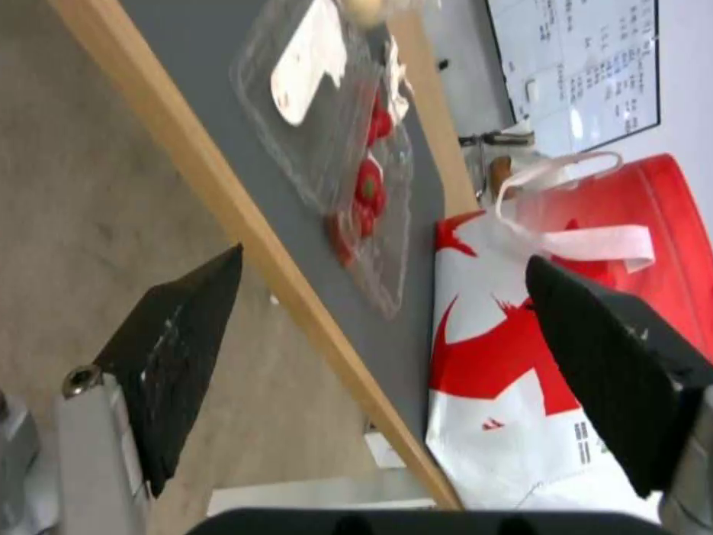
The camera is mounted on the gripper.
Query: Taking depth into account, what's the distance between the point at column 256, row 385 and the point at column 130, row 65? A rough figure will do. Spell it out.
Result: one hundred ten centimetres
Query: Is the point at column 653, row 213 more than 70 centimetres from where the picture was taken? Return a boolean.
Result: false
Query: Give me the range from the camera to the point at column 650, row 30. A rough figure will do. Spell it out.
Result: two hundred sixty-six centimetres
